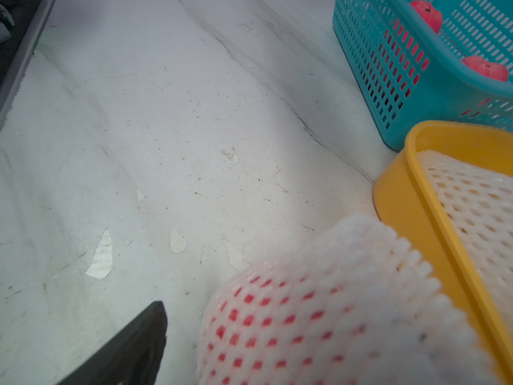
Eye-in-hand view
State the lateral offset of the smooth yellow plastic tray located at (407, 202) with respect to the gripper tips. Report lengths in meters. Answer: Right 0.105 m
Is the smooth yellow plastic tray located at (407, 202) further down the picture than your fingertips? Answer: No
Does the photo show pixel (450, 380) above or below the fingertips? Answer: Below
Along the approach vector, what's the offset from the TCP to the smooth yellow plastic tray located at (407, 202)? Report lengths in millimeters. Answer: Approximately 79 mm
